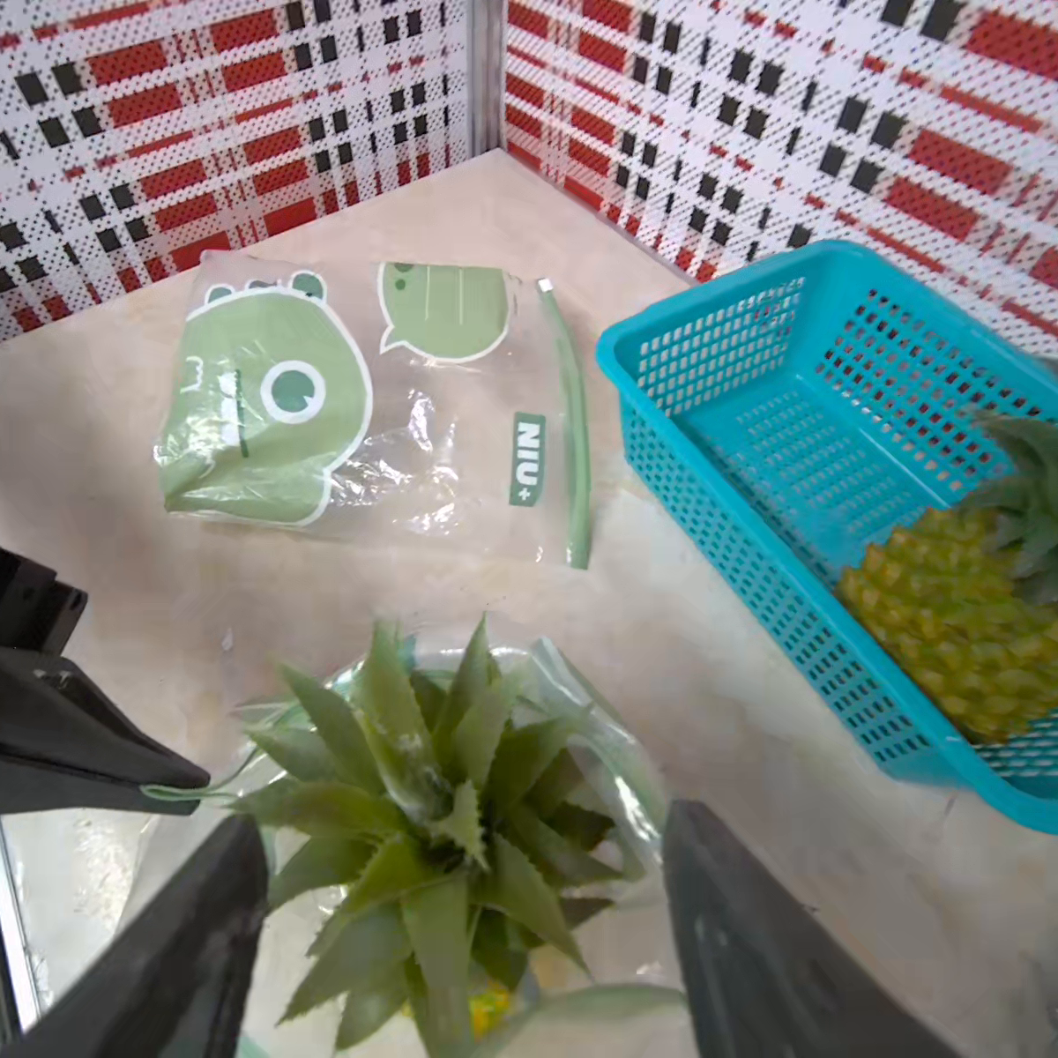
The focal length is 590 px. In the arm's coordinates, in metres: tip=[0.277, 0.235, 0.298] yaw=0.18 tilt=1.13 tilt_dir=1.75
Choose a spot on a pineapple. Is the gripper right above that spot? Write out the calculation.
Pineapple: pixel (1002, 597)
Spot straight below the gripper: (457, 969)
Gap right in the picture ≈ 0.252 m
Gap up in the picture ≈ 0.128 m
Picture right, in the arm's axes = (cos(yaw), sin(yaw)) = (cos(0.18), sin(0.18)) = (0.984, 0.179)
Picture up, in the arm's axes = (-sin(yaw), cos(yaw)) = (-0.179, 0.984)
Move = gap right × picture right + gap up × picture up = 0.252 × (0.984, 0.179) + 0.128 × (-0.179, 0.984) = (0.225, 0.171) m
New position = tip + move = (0.277, 0.235) + (0.225, 0.171) = (0.502, 0.406) m
Distance to move = √(0.225² + 0.171²) = 0.283 m
Lined up (within 0.02 m)? 0.283 ≥ 0.02, so no
